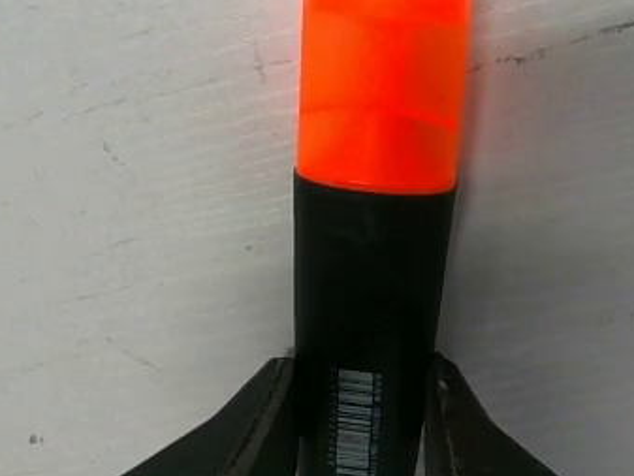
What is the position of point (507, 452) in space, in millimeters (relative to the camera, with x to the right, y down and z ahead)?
(25, 28, 92)

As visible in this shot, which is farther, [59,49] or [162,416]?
[162,416]

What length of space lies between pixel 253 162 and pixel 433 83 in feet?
0.127

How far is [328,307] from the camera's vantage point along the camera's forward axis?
13.1 centimetres

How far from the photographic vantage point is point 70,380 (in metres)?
0.163

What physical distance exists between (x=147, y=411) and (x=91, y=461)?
0.071 feet

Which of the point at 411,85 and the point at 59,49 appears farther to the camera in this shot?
the point at 59,49

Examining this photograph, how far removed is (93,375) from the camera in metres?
0.162

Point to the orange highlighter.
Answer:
(375, 258)

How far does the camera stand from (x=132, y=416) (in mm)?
164

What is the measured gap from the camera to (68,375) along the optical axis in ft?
0.535

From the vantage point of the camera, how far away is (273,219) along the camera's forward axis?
141mm

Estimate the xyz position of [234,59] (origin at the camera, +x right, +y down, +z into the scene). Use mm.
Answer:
(-14, -31, 132)

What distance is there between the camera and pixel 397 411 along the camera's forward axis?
0.453 feet

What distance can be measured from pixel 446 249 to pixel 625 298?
0.036m

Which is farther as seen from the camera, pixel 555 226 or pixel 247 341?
pixel 247 341

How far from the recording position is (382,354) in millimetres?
133

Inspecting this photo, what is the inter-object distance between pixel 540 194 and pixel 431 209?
0.072ft
